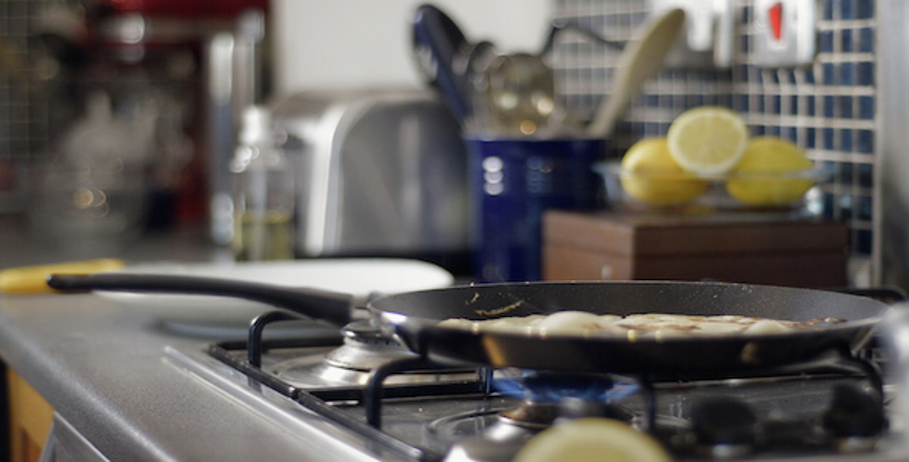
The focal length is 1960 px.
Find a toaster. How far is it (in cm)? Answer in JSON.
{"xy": [378, 176], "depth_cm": 181.3}
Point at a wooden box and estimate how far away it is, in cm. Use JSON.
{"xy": [694, 248], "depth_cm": 141.4}
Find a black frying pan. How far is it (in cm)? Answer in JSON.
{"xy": [566, 297], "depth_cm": 118.0}
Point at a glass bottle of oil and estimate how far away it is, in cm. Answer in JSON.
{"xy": [262, 193], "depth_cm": 195.0}
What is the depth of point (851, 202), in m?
1.498
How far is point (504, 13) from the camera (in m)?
2.040
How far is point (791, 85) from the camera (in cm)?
154.8
